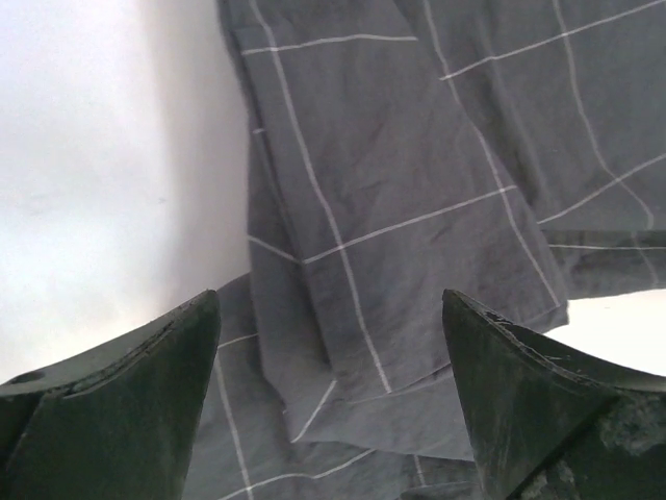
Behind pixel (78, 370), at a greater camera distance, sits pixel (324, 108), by 9 cm.
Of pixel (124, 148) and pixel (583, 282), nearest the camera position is pixel (124, 148).
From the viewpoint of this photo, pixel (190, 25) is 18 cm away.
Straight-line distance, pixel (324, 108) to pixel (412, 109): 5 cm.
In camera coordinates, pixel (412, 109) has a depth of 19 cm.
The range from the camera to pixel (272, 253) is 17 cm.
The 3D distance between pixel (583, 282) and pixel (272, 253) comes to 20 cm.
